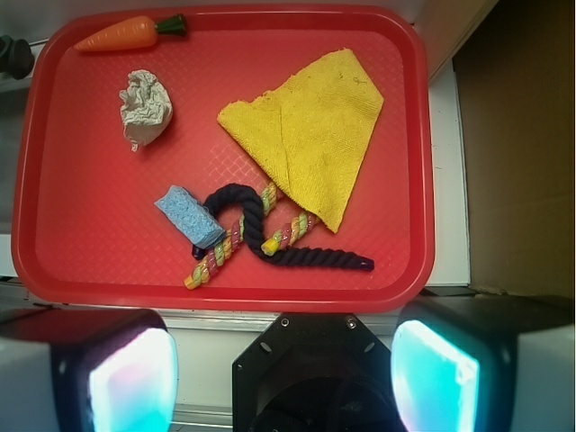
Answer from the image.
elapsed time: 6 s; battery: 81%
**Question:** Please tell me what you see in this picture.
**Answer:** I see a red tray holding a toy carrot, a crumpled piece of paper, a yellow cloth, a blue sponge-like block, and dark and striped ropes, with parts of a gripper at the bottom edge.

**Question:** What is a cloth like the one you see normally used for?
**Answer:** Wiping and cleaning surfaces.

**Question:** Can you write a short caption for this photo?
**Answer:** Assorted small objects rest on a tray beneath a robot gripper.

**Question:** What is the distance between the camera and the blue sponge near x=190, y=217? (in cm) Round it. Number only.
**Answer:** 25

**Question:** Would the red tray near x=91, y=261 be more than 20 cm from the camera in this shot? Return a boolean.
**Answer:** True

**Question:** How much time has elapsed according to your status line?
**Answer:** The elapsed time is 6 s.

**Question:** Depth to the point at x=513, y=160, please. (in cm) Round it. Number only.
**Answer:** 22

